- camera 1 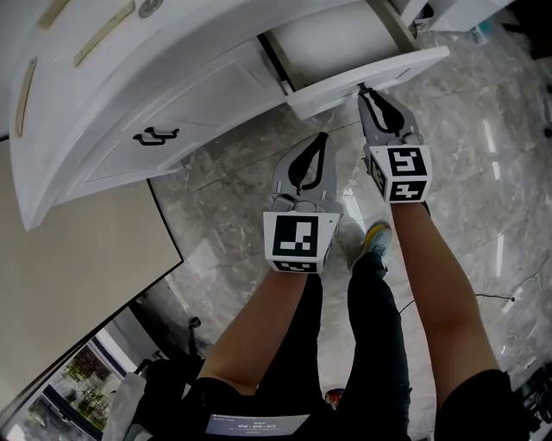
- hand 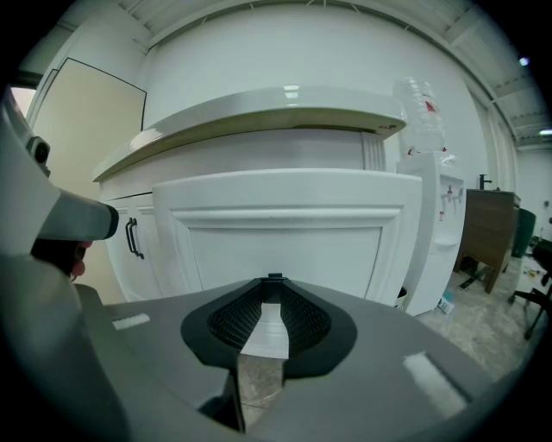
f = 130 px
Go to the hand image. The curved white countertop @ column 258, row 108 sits 0.153 m from the camera.
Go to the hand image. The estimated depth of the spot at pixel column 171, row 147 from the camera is 0.215 m.
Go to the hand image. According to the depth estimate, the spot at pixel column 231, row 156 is 0.216 m from the camera.
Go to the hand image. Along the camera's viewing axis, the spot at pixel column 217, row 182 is 0.126 m out.
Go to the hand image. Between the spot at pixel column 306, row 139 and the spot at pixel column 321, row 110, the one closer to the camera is the spot at pixel column 321, row 110.
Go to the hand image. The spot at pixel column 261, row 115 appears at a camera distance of 0.163 m.
